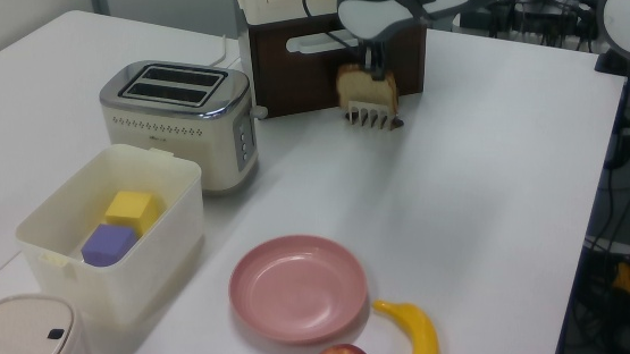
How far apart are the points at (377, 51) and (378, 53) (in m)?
0.010
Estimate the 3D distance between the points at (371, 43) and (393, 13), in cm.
23.9
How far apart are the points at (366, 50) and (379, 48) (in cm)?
2.9
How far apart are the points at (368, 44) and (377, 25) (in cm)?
21.5
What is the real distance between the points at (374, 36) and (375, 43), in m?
0.190
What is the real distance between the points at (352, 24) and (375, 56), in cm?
21.4
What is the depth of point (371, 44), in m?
1.144
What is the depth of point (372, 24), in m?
0.933
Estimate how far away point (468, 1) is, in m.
0.824
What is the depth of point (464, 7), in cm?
83.5
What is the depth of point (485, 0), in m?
0.813
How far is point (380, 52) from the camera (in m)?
1.179
